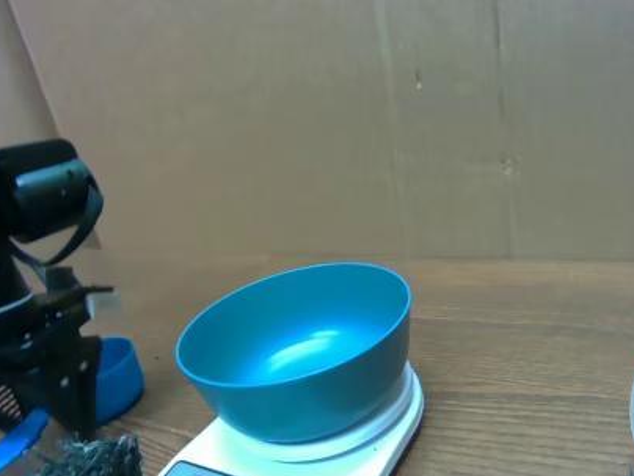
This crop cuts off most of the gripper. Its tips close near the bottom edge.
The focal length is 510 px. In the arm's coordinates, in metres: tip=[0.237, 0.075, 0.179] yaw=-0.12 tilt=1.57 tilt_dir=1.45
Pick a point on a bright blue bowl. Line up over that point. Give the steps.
Bright blue bowl: at (294, 351)
Where the gripper would land: below the picture
Offset right in the picture ≈ -0.109 m
Offset up in the picture ≈ 0.292 m
Picture right, in the arm's axes = (cos(yaw), sin(yaw)) = (cos(-0.12), sin(-0.12)) = (0.993, -0.120)
Picture up, in the arm's axes = (-sin(yaw), cos(yaw)) = (0.120, 0.993)
Move = offset right * picture right + offset up * picture up = -0.109 * (0.993, -0.120) + 0.292 * (0.120, 0.993) = (-0.073, 0.303) m
Target = tip + move = (0.237, 0.075) + (-0.073, 0.303) = (0.164, 0.378) m
Distance to move = sqrt((-0.073)^2 + 0.303^2) = 0.312 m
Lined up already (within 0.02 m)? 0.312 >= 0.02, so no
